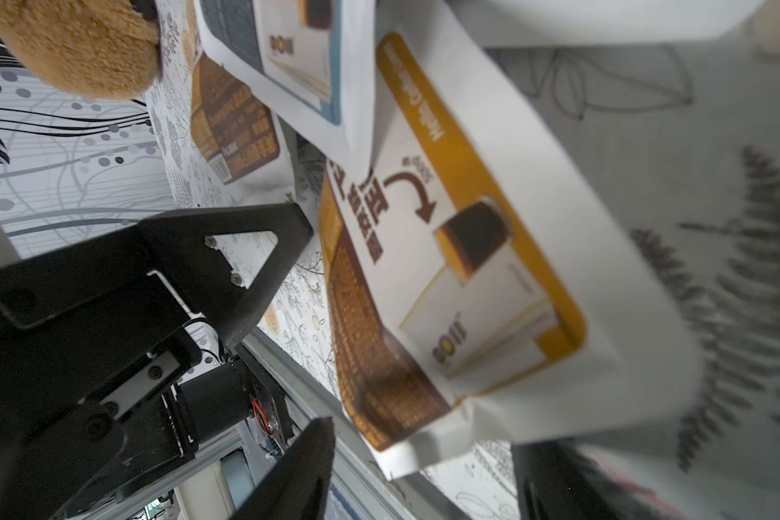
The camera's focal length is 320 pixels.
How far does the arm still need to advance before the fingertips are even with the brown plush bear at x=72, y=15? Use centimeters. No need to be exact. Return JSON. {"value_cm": 25}
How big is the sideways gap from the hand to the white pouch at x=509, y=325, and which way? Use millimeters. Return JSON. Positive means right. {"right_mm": 14}
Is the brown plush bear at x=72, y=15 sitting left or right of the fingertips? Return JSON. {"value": "left"}
